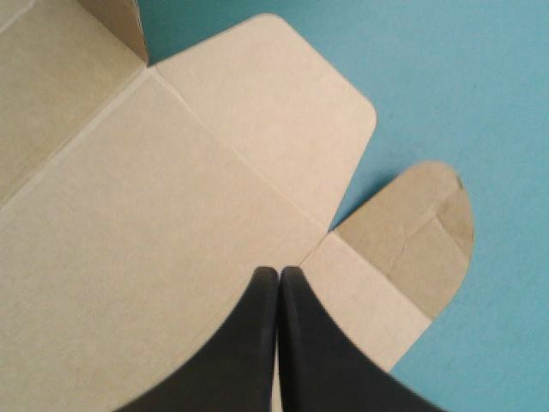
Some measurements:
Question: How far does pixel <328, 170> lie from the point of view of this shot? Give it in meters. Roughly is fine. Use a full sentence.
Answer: The estimated depth of pixel <328, 170> from the camera is 0.32 meters.

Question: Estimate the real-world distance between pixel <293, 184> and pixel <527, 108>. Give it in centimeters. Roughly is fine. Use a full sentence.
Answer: From pixel <293, 184> to pixel <527, 108> it is 19 centimeters.

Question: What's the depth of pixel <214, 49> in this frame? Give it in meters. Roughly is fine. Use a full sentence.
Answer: In this image, the depth of pixel <214, 49> is roughly 0.32 meters.

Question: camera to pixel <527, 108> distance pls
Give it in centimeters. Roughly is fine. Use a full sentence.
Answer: Pixel <527, 108> appears at a camera distance of 34 centimeters.

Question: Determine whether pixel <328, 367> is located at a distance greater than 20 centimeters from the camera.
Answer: Nope.

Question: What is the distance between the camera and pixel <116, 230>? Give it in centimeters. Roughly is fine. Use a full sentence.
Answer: Seen from the camera, pixel <116, 230> lies at a depth of 31 centimeters.

